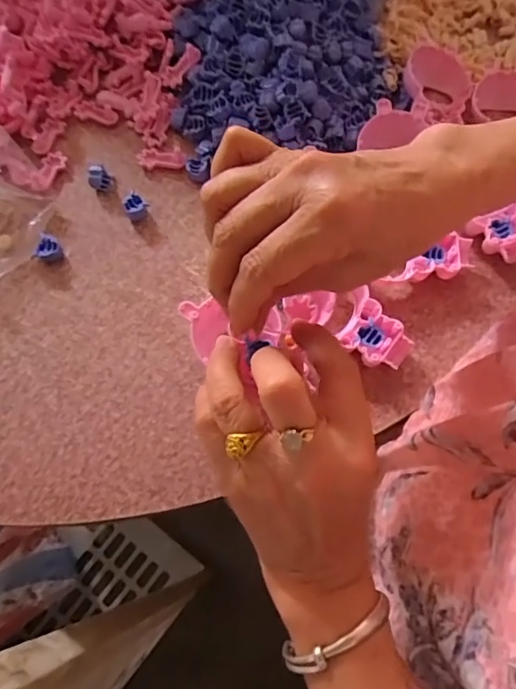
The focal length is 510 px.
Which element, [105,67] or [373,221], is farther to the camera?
[105,67]

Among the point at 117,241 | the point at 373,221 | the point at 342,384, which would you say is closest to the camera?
the point at 373,221

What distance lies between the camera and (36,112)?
1.449ft

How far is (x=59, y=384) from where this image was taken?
35.3 cm

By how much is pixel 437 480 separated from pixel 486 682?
4.07 inches

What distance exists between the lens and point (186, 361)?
35.8 centimetres

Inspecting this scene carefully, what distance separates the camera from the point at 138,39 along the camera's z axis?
46.0 cm

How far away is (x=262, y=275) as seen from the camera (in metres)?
0.22

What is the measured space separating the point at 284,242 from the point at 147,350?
0.601 feet

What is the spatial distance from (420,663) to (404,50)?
49.0cm

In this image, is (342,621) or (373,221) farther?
(342,621)

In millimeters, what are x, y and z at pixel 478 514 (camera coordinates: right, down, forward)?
(116, 89, 266)

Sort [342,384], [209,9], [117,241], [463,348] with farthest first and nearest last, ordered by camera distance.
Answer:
[209,9] → [117,241] → [463,348] → [342,384]

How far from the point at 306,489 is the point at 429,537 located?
4.29 inches

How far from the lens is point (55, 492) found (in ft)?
1.07

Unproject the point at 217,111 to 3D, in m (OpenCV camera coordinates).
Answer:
(-0.033, -0.194, 0.420)

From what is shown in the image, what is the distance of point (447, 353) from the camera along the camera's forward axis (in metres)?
0.36

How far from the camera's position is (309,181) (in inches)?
8.28

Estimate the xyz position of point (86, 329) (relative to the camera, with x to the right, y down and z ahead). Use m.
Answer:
(-0.125, -0.011, 0.370)

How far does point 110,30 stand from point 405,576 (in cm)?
51.6

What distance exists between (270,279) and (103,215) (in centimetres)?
24.4

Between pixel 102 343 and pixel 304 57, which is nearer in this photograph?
pixel 102 343

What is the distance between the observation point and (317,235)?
20.7 cm
